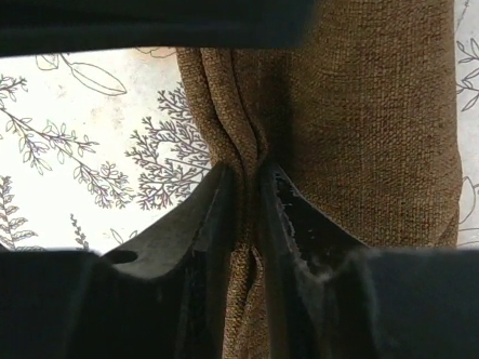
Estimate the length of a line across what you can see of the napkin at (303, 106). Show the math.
Real span ≈ 7.4 cm
Endpoints: (190, 109), (455, 104)
Apparent span = sqrt((455 - 190)^2 + (109 - 104)^2) = 265 px
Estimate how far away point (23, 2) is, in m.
0.055
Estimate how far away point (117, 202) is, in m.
0.171
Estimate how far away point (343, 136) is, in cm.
12.9
